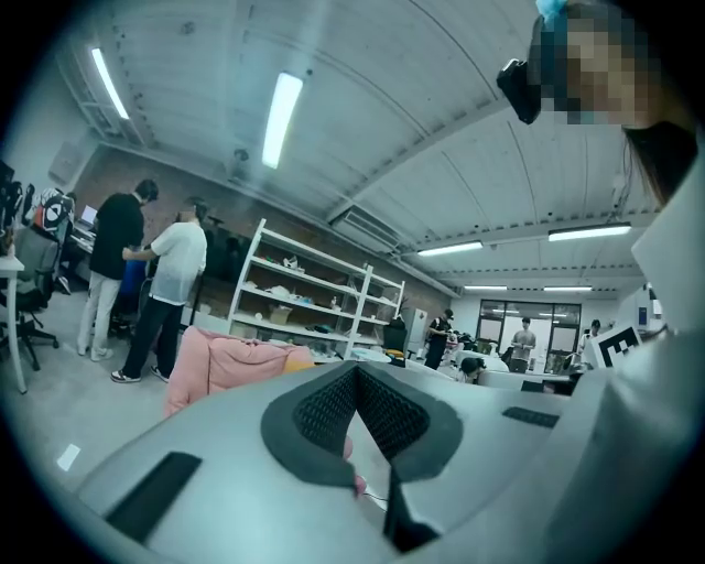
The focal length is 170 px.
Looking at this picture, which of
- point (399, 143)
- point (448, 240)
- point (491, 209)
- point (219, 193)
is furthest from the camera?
point (448, 240)

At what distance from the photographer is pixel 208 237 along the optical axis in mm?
1839

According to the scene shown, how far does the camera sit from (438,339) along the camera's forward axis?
3144 mm

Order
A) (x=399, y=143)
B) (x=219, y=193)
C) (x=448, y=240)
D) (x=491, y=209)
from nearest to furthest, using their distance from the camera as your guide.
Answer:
(x=399, y=143) < (x=491, y=209) < (x=219, y=193) < (x=448, y=240)

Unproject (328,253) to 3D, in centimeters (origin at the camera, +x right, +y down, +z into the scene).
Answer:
(-51.3, -52.4, 330.4)

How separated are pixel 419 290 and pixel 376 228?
2.802m

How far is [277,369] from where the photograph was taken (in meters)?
0.711

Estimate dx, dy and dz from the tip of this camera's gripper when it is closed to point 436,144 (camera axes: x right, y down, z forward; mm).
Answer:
(730, -1264, 1047)

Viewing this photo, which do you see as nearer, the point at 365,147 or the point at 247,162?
the point at 365,147

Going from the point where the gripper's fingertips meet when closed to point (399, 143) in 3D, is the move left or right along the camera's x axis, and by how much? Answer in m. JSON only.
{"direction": "right", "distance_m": 0.463}

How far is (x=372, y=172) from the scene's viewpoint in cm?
194.0

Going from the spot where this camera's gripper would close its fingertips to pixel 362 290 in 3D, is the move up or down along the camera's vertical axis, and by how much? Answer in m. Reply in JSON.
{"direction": "down", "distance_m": 0.135}

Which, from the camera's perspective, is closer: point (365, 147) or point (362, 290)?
point (365, 147)

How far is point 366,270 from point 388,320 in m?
1.725

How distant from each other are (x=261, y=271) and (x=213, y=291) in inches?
33.83

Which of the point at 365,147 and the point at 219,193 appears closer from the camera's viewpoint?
the point at 365,147

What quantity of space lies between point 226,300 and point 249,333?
2.389ft

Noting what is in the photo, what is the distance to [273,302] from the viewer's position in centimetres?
269.8

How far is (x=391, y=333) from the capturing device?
3.061 m

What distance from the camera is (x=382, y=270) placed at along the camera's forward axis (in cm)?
409.4

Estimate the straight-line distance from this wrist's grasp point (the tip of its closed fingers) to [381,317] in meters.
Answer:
4.073

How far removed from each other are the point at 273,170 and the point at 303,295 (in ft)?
7.269

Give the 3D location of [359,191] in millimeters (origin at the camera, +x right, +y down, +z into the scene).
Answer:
(75, -1243, 2166)

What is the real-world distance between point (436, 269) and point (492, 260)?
1.751m

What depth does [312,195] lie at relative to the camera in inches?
109.40

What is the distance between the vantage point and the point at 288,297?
93.08 inches

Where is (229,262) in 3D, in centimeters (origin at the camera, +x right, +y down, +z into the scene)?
(-175.1, -24.1, 201.8)
